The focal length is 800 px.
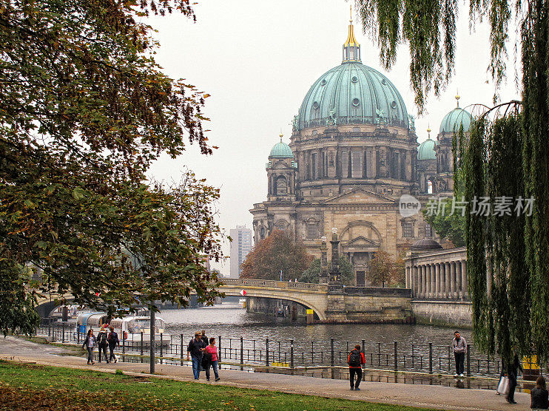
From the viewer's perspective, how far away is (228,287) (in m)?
77.3

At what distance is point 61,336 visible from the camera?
170 feet

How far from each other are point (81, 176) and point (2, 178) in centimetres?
159

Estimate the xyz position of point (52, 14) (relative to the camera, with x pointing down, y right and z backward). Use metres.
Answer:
(-2.82, -3.28, -11.71)

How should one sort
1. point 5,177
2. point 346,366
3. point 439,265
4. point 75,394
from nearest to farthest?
point 5,177, point 75,394, point 346,366, point 439,265

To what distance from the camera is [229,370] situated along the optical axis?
2880 cm

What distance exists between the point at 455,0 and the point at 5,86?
7504 millimetres

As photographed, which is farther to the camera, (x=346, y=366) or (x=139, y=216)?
(x=346, y=366)

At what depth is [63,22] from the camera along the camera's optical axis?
40.9ft

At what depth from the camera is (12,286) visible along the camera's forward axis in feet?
49.2

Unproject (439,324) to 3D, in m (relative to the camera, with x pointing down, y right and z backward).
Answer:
(10.83, 14.98, -72.27)

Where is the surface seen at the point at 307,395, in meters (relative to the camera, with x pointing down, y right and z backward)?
(4.54, 0.78, -18.99)

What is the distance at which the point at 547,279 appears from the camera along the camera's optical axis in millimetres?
12196

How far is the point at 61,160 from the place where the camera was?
12.7 m

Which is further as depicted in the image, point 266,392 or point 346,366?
point 346,366

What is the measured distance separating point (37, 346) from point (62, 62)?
2790 centimetres

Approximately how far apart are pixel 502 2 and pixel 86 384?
13.0 meters

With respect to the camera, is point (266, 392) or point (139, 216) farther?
point (266, 392)

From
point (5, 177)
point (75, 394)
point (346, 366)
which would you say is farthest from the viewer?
point (346, 366)

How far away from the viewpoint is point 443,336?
57335mm

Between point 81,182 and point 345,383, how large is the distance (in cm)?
1421

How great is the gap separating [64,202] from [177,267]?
2.19m

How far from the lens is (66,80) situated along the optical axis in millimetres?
12548
